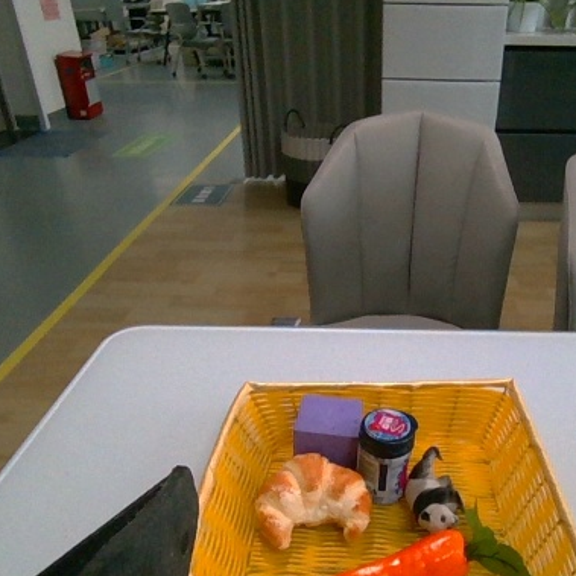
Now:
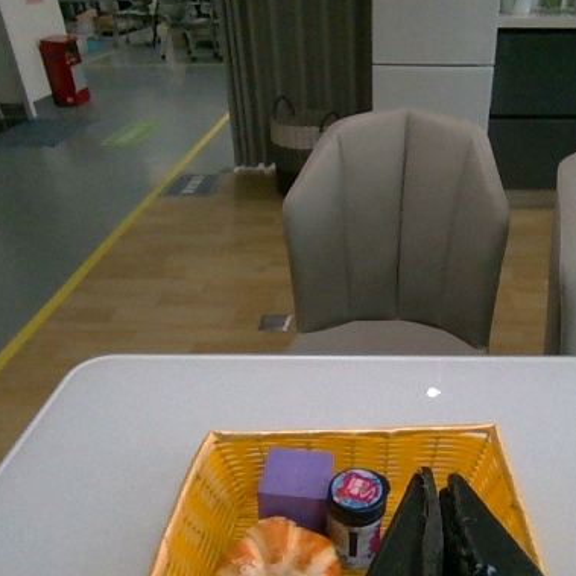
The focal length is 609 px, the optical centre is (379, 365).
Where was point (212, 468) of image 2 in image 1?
[247, 415]
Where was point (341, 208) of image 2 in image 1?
[358, 202]
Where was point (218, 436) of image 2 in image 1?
[253, 387]
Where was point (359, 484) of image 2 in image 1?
[389, 420]
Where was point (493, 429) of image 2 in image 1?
[510, 383]
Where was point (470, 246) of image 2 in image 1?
[481, 238]
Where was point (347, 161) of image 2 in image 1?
[364, 157]
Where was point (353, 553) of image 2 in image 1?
[382, 488]
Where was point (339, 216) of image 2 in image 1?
[356, 209]
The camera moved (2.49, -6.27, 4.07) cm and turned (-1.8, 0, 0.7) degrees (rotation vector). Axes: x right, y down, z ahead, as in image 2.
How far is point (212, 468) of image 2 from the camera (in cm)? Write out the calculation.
Match in image 1: (247, 415)
Lens distortion: small
Corrected for the turn = (247, 415) rotated by (1.8, 0, -0.7) degrees = (248, 397)
Disparity in y = 397 - 468 = -71 px
Pixels from centre = 397 - 365 = 32 px
Depth = (focal length * move down - pixels from centre * move ahead) / disparity = (609 * (-6.27) - 32 * 4.07) / (-71) = (-3818.43 - 130.24) / (-71) = -3948.67 / (-71) = 55.6 cm
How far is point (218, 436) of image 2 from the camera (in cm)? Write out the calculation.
Match in image 1: (253, 387)
Lens distortion: small
Corrected for the turn = (253, 387) rotated by (1.8, 0, -0.7) degrees = (253, 369)
Disparity in y = 369 - 436 = -67 px
Pixels from centre = 369 - 365 = 4 px
Depth = (focal length * move down - pixels from centre * move ahead) / disparity = (609 * (-6.27) - 4 * 4.07) / (-67) = (-3818.43 - 16.28) / (-67) = -3834.71 / (-67) = 57.2 cm
